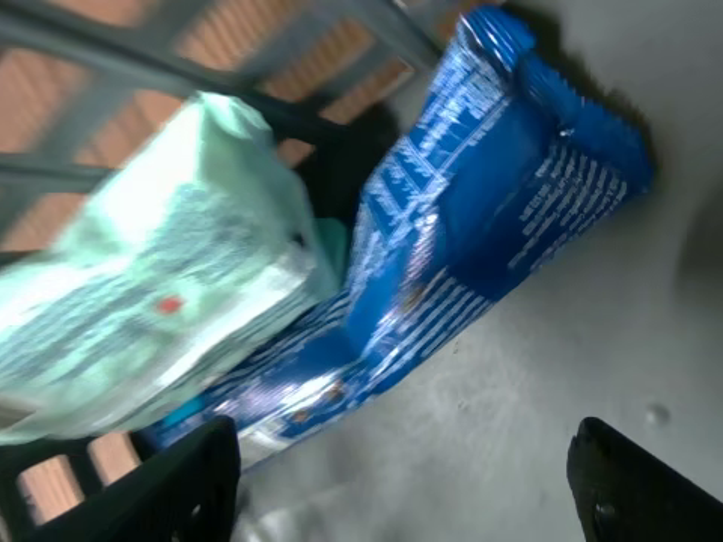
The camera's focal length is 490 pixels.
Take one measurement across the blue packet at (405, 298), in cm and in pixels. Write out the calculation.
True span ≈ 12.7 cm
Endpoints: (298, 440), (568, 86)
Apparent span = √((568 − 298)² + (440 − 86)²) = 445 px
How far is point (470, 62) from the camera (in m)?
0.115
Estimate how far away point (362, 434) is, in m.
0.173
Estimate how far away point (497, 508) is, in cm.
15.7
